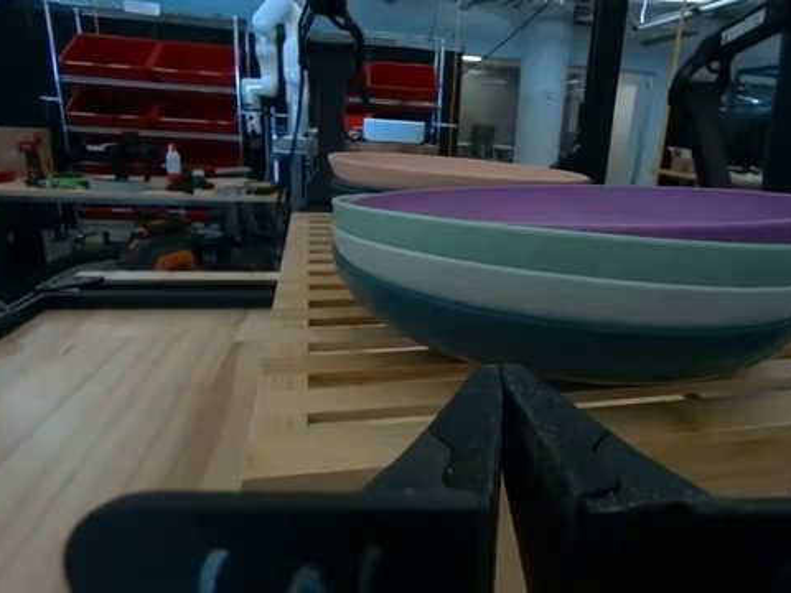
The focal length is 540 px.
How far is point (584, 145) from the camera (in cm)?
74.0
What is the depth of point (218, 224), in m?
2.814
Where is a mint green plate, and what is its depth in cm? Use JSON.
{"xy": [544, 249], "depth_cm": 13.9}
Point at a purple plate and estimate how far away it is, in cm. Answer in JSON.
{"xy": [702, 208], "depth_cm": 27.6}
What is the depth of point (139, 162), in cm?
292.8
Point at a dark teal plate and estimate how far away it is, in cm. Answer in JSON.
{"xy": [589, 353], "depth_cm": 14.7}
